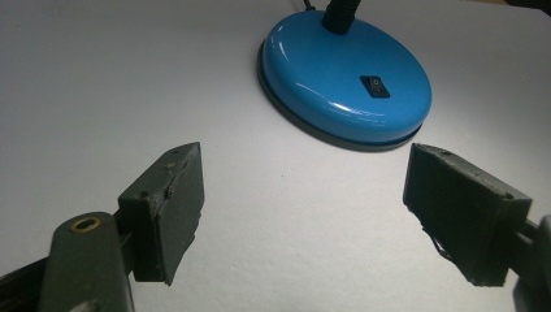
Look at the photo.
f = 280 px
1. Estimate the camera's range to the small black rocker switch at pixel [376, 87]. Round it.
20 centimetres.
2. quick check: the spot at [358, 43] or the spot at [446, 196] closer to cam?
The spot at [446, 196].
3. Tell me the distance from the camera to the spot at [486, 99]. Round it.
28 centimetres.
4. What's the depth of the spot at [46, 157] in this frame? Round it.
14 centimetres.
